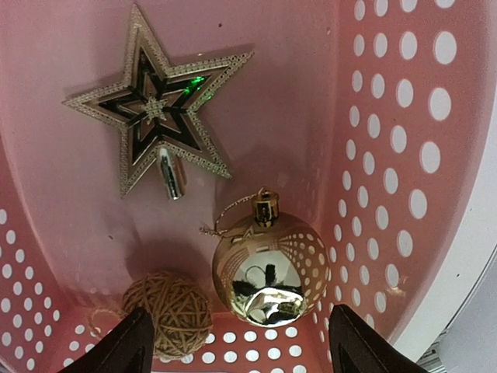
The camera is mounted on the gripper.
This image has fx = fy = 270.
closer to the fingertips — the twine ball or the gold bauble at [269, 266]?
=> the gold bauble
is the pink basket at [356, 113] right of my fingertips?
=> yes
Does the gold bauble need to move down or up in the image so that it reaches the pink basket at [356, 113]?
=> up
